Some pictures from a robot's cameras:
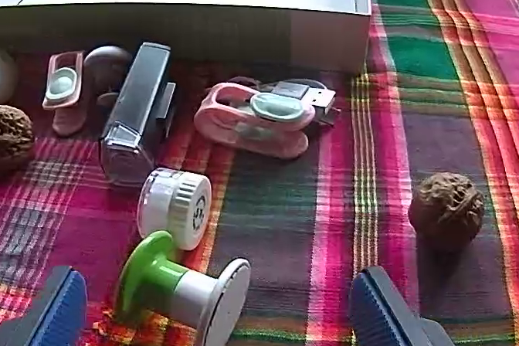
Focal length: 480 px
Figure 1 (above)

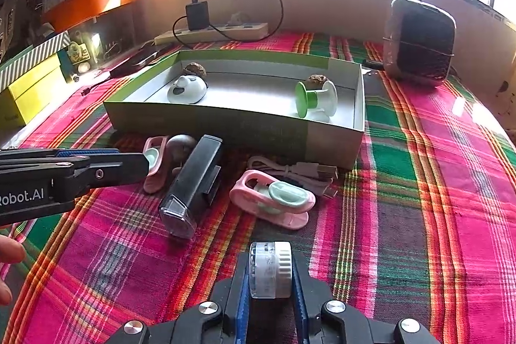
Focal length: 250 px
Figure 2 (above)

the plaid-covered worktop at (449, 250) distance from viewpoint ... 128 mm
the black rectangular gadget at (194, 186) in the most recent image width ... 26 mm
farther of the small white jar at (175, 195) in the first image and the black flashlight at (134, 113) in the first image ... the black flashlight
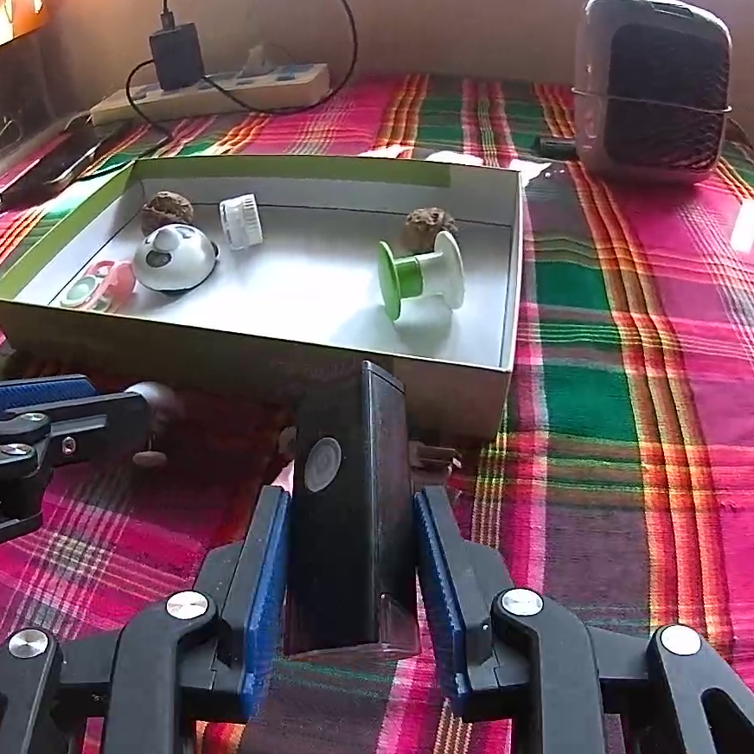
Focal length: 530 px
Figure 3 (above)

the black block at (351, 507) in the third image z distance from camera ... 103 mm
